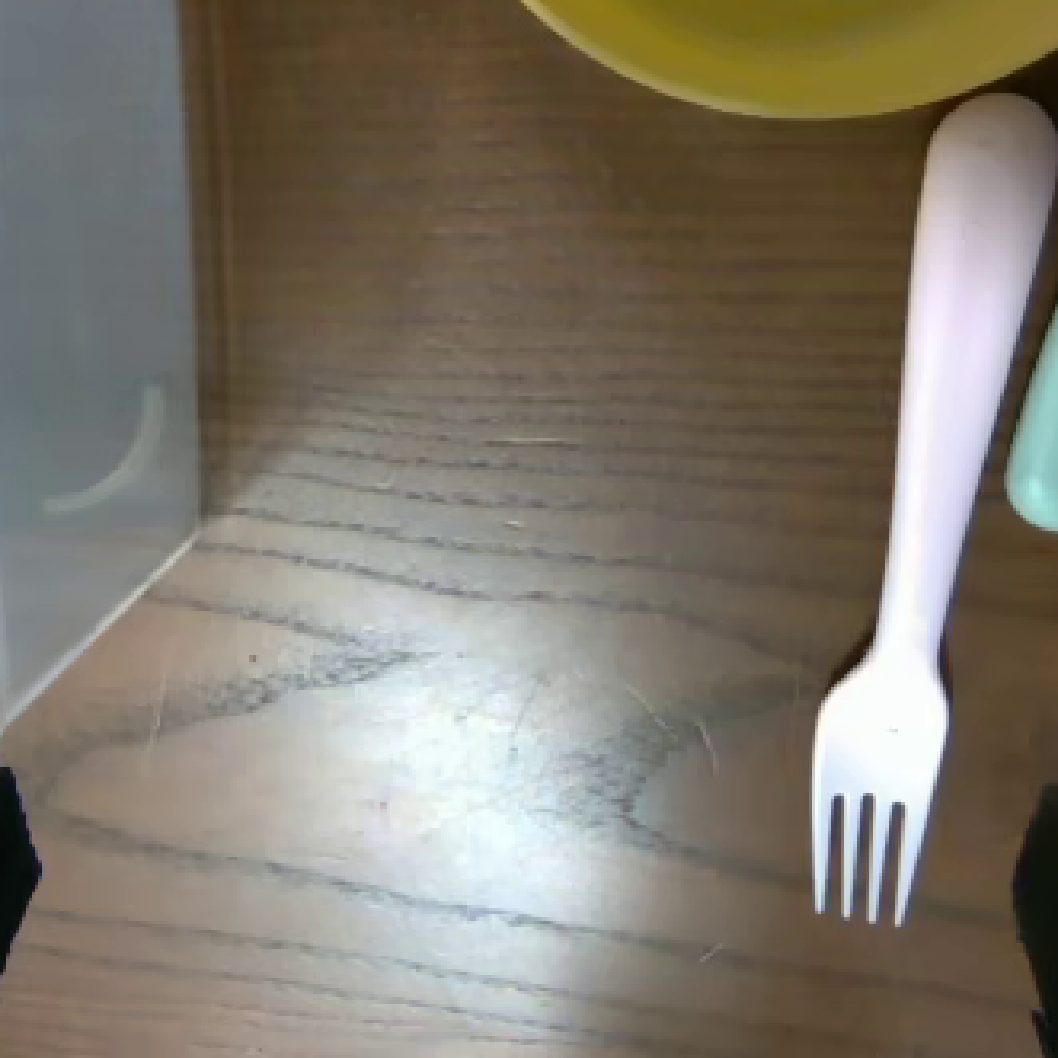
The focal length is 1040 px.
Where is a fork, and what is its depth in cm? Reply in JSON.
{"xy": [989, 174], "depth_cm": 17.6}
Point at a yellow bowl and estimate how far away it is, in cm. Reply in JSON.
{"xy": [791, 14], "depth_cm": 17.9}
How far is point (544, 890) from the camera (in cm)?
23.5
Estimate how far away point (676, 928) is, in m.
0.23
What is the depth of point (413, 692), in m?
0.23
